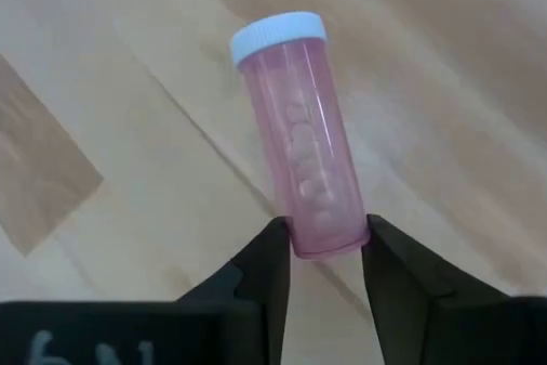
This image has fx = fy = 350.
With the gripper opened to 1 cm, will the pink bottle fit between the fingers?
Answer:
nope
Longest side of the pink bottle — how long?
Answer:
roughly 6.5 cm
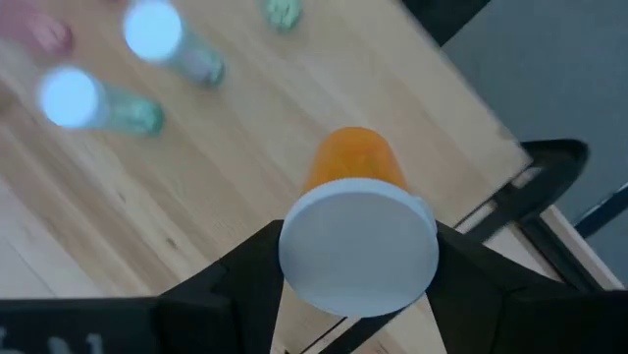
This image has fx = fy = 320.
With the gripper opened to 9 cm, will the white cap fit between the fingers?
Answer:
yep
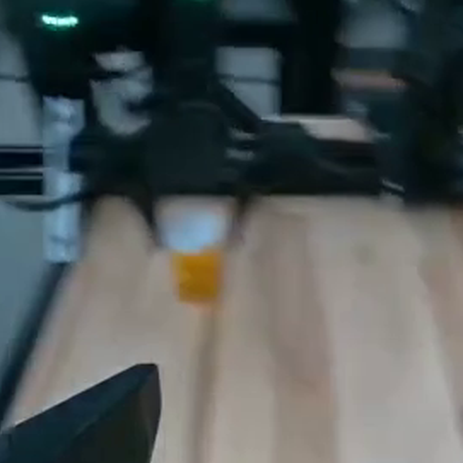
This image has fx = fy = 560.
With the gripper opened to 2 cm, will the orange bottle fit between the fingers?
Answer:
nope
